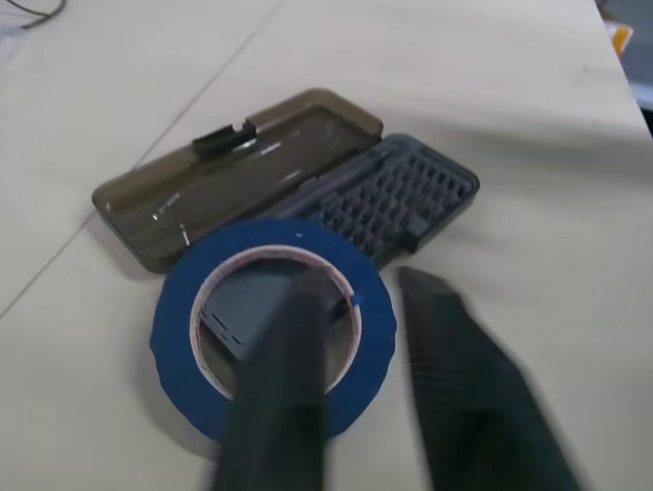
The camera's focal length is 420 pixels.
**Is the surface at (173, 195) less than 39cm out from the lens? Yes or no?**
yes

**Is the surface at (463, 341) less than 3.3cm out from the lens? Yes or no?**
no

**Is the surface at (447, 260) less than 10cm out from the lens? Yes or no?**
no

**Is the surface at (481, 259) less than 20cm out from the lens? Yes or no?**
no

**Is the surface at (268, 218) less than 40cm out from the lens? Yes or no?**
yes

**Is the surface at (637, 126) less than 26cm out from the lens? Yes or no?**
no

